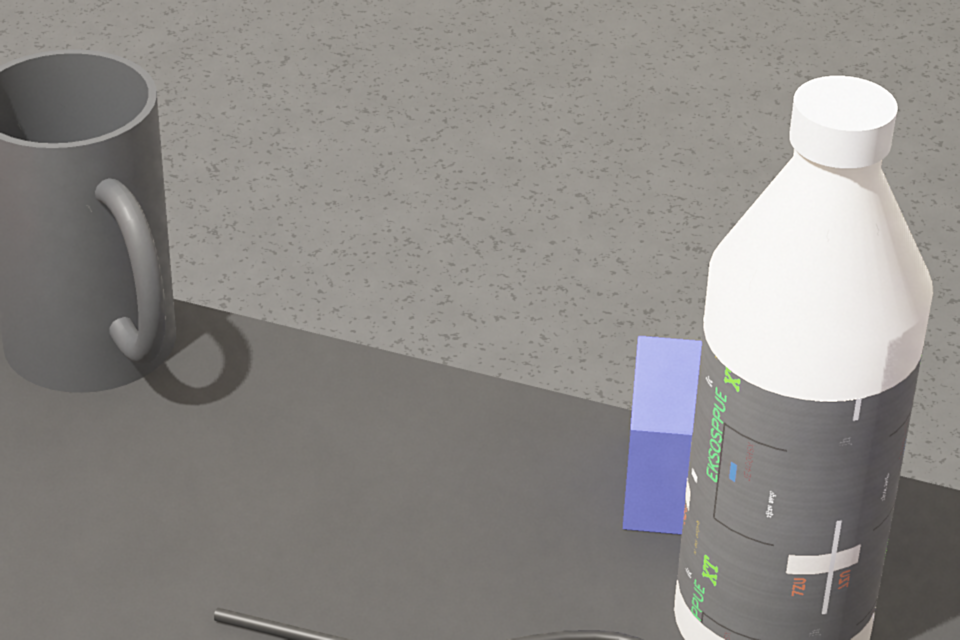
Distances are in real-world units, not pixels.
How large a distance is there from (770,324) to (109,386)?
0.310 meters

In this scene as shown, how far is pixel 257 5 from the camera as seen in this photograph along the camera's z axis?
8.378ft

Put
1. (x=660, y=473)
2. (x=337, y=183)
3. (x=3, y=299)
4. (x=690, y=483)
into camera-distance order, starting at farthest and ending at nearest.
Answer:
(x=337, y=183) → (x=3, y=299) → (x=660, y=473) → (x=690, y=483)

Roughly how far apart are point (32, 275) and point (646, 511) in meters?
0.247

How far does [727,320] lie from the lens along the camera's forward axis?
0.678 metres

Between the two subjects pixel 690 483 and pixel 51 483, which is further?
pixel 51 483

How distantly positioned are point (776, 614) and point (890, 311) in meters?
0.123

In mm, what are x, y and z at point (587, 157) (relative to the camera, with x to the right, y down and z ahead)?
(113, -170, 2315)

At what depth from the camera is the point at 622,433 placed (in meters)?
0.854

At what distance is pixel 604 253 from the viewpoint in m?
2.180

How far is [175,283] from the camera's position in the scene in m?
2.126

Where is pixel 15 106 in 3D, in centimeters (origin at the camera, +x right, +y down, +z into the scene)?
(-17.9, -8.2, 85.2)

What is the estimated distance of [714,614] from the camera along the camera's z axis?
0.744 meters

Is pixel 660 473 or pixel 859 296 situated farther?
pixel 660 473

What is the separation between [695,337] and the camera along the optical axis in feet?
6.810

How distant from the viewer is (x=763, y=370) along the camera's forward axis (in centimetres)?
67.4

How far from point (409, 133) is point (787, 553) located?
166.3 centimetres
